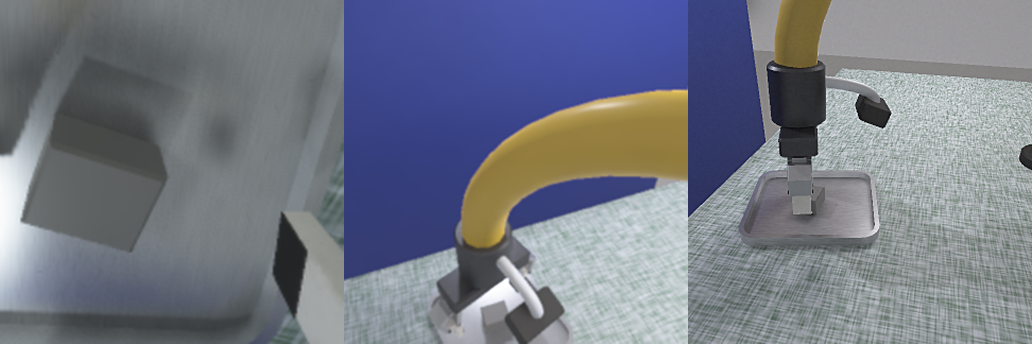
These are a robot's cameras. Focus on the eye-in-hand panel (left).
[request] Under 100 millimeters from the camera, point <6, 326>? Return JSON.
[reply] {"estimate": false}
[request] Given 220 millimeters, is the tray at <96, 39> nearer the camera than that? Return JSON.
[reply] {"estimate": true}
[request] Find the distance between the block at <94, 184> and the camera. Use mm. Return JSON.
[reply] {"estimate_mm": 135}
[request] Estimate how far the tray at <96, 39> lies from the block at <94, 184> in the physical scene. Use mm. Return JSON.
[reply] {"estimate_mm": 47}
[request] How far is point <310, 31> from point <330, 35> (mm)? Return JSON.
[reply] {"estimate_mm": 7}
